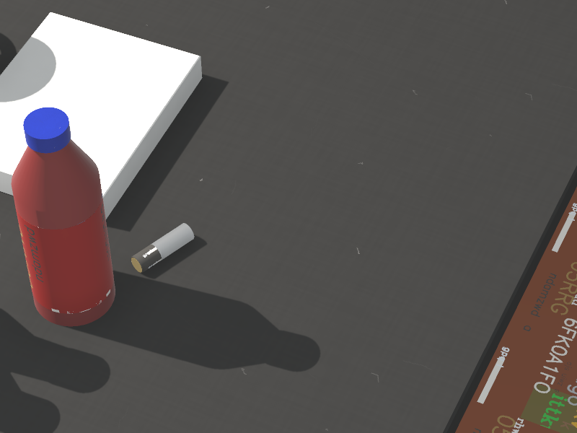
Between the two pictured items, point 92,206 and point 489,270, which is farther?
point 489,270

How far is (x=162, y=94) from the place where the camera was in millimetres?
1340

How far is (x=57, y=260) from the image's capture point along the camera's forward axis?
3.811 ft

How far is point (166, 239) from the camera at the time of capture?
4.109 feet

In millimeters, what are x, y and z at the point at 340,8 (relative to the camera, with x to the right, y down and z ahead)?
(44, -179, 1446)

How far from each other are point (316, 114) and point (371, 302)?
0.652 ft

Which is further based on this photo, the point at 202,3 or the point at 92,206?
the point at 202,3

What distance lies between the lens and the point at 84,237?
115.3 centimetres

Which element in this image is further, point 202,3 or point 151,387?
point 202,3

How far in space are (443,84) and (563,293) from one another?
2.871ft

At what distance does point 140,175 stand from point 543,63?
0.351m

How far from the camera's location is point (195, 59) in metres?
1.367

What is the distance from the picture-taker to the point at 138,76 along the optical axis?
1.354 metres

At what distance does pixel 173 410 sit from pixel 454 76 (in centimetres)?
39.9

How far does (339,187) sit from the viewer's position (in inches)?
51.39

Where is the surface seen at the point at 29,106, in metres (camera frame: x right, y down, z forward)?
(-0.206, -0.087, 1.332)

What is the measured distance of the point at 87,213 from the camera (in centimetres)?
114.1
